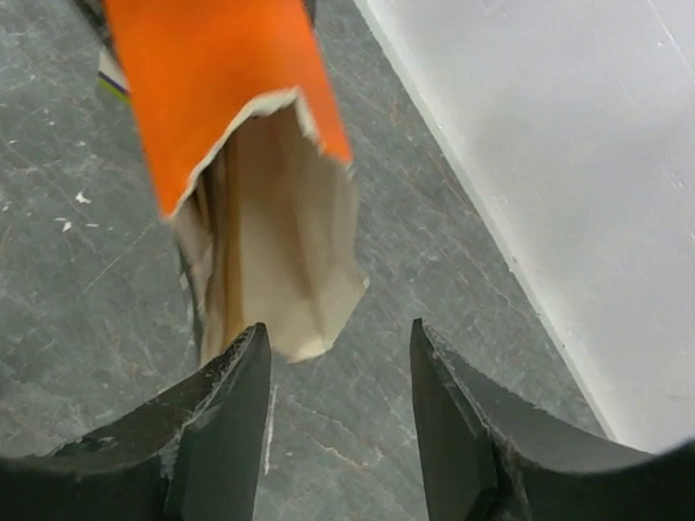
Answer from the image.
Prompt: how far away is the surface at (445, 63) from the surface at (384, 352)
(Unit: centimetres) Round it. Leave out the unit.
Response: 31

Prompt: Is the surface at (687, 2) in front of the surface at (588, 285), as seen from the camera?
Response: Yes

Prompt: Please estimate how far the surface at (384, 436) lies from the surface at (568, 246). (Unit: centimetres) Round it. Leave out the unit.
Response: 27

